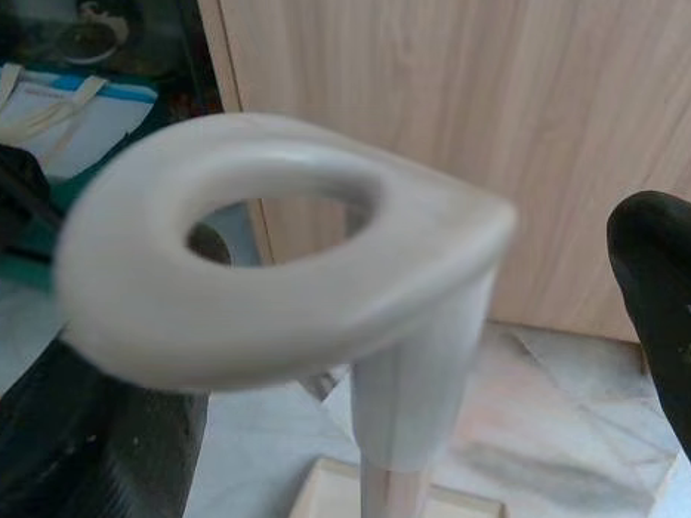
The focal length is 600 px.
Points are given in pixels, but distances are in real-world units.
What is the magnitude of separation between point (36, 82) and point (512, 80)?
28.01 inches

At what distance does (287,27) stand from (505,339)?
565 mm

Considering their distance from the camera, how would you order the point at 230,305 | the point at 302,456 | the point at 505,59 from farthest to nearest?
the point at 302,456
the point at 505,59
the point at 230,305

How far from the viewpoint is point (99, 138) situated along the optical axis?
0.843 meters

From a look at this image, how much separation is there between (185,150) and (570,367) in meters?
0.862

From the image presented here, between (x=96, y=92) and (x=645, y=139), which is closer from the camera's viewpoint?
(x=645, y=139)

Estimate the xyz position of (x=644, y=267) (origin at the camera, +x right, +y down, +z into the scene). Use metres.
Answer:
(0.046, 0.001, 0.089)

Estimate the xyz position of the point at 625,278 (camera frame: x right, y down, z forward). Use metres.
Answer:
(0.046, 0.003, 0.096)

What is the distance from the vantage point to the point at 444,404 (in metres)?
0.101

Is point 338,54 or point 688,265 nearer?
point 688,265

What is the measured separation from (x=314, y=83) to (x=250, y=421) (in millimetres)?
478

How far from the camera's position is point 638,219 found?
0.091m

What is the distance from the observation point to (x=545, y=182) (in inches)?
23.46

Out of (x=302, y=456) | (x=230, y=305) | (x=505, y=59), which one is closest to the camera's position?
(x=230, y=305)

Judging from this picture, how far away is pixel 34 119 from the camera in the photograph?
864mm

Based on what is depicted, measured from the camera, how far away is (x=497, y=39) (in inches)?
19.05

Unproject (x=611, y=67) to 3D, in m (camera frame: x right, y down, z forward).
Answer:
(0.219, -0.157, 0.481)

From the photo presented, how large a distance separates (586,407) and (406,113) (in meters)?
0.510

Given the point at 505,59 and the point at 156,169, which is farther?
the point at 505,59

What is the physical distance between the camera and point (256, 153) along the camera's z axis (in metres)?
0.088

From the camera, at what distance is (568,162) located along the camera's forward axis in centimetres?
56.8

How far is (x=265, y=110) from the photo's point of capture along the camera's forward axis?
1.973 ft
